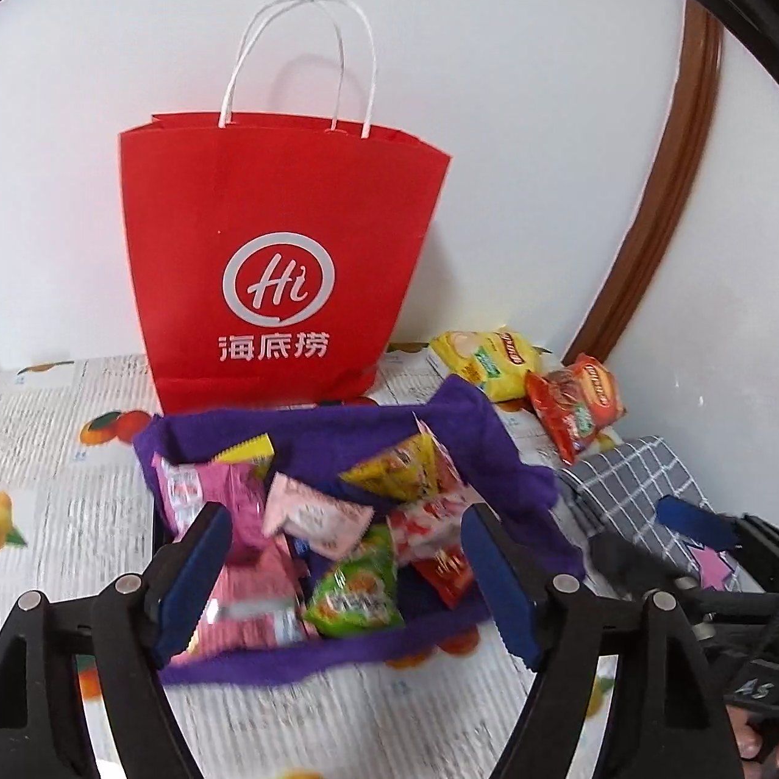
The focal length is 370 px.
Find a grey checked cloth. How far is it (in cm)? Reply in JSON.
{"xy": [615, 488], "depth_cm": 35.0}
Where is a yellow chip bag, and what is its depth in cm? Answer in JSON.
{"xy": [497, 362], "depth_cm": 43.8}
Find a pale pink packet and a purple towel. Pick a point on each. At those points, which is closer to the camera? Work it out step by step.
Pale pink packet: pixel (330, 524), depth ≈ 25.5 cm
Purple towel: pixel (320, 442), depth ≈ 35.0 cm
Compare the depths: 25.5 < 35.0
Closer to the camera: pale pink packet
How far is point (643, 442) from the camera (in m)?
0.416
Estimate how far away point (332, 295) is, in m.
0.290
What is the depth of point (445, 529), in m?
0.258
